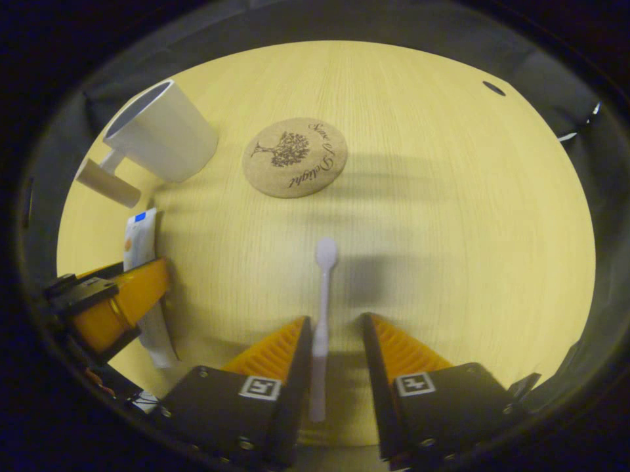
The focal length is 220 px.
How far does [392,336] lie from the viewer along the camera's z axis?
106 millimetres

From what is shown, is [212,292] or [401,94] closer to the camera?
[212,292]

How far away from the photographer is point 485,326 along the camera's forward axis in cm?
12.5

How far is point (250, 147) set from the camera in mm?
174

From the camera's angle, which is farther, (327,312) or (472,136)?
(472,136)

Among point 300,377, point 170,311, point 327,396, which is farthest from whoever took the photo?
point 170,311

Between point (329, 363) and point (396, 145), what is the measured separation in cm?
21.7

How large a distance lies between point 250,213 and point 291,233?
0.129 feet

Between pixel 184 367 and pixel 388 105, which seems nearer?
pixel 184 367

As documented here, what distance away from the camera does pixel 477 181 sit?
0.499 ft

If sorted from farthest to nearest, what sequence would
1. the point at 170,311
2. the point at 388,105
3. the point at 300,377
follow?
the point at 388,105 → the point at 170,311 → the point at 300,377

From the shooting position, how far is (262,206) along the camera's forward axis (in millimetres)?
164

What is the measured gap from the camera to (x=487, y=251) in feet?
0.46

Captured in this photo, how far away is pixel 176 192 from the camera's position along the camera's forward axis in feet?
0.59

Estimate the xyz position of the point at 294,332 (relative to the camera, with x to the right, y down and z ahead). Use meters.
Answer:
(-0.014, 0.068, 0.119)

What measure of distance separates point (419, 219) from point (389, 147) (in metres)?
0.08

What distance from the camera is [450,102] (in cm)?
17.4

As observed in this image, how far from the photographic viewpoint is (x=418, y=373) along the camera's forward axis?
0.199 ft

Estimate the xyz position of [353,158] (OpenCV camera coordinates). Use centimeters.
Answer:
(3.1, -7.5, 16.7)

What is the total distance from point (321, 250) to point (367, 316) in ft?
0.20

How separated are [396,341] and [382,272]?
0.195 feet

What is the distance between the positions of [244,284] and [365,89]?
264 millimetres

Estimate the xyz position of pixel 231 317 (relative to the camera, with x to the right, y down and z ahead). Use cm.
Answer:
(-6.7, 7.2, 14.7)
